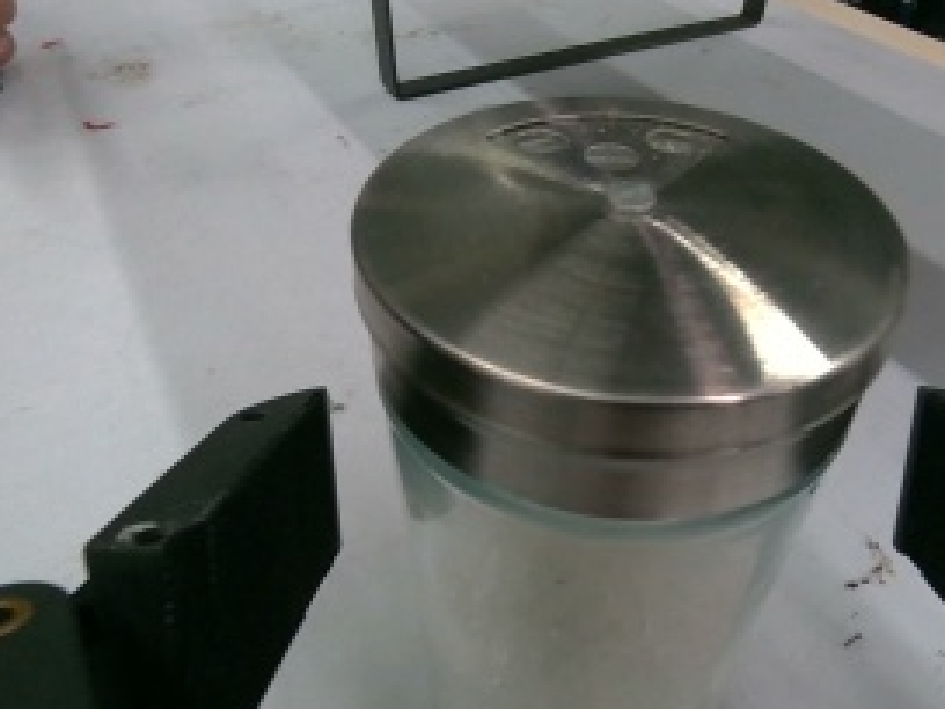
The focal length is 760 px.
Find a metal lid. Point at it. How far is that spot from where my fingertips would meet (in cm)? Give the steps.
Where the fingertips would meet: pixel (611, 444), depth ≈ 11.2 cm
Metal lid: pixel (630, 262), depth ≈ 6.2 cm
Ahead = object depth - fingertip depth = 6.2 - 11.2 = -5.0 cm
Right of the fingertips ≈ -0.2 cm
Down from the fingertips ≈ -1.9 cm
Distance = sqrt(ahead^2 + right^2 + down^2) = sqrt((-5.0)^2 + (-0.2)^2 + (-1.9)^2) = 5.4 cm
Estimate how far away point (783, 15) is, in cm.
40.9
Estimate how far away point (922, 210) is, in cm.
26.6
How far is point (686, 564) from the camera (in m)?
0.068
